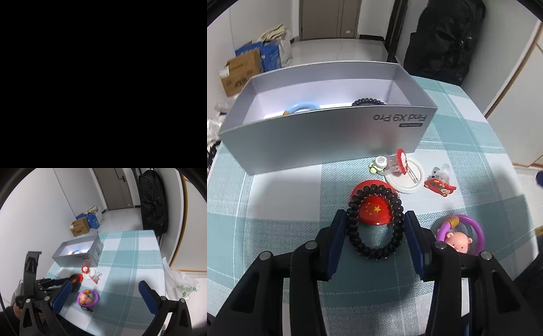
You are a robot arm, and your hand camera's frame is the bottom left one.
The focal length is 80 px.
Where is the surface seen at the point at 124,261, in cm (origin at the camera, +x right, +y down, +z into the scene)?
(5.6, 1.2, 22.7)

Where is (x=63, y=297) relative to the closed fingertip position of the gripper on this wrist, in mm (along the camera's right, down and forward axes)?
(-49, 9, -55)

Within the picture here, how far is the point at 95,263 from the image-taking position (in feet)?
0.77

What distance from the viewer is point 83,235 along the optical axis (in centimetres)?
116.5

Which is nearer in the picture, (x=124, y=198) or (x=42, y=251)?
(x=42, y=251)

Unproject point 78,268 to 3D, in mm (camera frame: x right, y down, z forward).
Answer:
(-93, 36, 270)

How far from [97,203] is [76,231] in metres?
1.35

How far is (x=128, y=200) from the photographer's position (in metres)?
1.86

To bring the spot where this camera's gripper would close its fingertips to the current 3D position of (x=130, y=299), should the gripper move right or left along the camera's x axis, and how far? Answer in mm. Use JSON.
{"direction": "right", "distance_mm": 53}

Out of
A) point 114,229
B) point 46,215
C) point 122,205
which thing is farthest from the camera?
point 122,205

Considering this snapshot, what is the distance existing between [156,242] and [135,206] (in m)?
2.37

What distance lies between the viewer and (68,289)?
0.295ft

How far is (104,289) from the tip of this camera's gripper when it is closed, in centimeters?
7.0

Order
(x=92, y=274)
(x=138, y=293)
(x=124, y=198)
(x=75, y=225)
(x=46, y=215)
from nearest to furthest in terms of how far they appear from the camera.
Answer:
(x=138, y=293) < (x=92, y=274) < (x=46, y=215) < (x=75, y=225) < (x=124, y=198)

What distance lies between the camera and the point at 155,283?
151 millimetres

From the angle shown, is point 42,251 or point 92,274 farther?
point 42,251

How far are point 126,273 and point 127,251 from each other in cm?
8.4

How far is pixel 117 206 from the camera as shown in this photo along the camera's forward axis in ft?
7.01

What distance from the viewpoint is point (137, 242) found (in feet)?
0.86

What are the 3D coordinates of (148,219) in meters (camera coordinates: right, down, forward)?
(0.256, -0.230, 0.391)

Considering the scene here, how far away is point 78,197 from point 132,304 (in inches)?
72.42

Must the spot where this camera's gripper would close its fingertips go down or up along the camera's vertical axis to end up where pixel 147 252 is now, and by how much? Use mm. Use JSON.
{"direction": "up", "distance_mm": 54}

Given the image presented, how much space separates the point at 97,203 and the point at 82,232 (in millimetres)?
1378

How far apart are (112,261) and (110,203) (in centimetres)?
256.8

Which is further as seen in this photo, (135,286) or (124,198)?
(124,198)

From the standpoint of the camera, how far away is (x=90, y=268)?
0.817ft

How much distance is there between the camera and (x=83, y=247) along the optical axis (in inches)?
12.79
